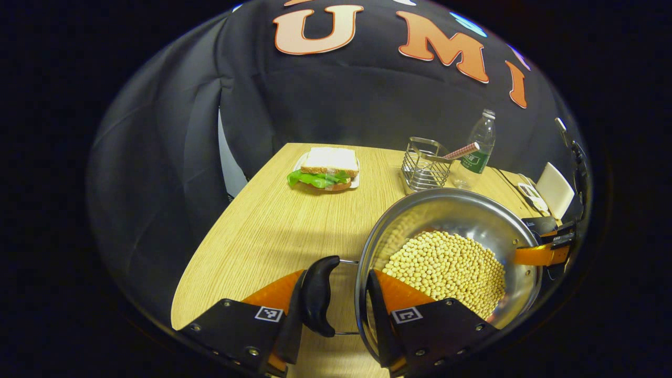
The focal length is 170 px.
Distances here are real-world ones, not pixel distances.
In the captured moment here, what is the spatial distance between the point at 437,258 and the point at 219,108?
77.3 centimetres

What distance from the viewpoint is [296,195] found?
1.039 feet

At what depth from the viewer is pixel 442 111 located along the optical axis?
0.441m

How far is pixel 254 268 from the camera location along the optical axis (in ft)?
0.616

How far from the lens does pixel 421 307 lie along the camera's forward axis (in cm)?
6.1

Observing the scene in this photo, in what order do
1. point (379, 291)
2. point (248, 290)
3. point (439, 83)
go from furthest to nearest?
point (439, 83), point (248, 290), point (379, 291)

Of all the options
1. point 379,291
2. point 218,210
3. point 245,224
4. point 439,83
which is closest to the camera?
point 379,291

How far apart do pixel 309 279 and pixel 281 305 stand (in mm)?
40

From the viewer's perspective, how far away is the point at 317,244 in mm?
230

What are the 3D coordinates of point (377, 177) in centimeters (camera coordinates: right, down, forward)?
(9.4, -3.9, 37.4)

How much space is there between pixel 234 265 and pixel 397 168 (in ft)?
1.380

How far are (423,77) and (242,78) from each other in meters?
0.632

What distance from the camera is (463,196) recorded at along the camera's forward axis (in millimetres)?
193

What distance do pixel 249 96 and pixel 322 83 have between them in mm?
274

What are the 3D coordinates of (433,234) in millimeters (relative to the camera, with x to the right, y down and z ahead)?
(147, 71, 214)

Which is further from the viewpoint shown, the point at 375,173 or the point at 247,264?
the point at 375,173

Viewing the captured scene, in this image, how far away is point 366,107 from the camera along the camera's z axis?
19.64 inches

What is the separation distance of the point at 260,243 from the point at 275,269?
0.175 feet

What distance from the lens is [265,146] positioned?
61.5 cm

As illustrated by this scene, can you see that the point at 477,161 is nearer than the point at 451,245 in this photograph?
No

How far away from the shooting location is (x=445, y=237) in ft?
0.681

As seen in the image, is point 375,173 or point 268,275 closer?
point 268,275

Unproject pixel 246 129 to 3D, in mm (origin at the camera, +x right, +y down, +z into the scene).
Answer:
(-345, -275, 542)
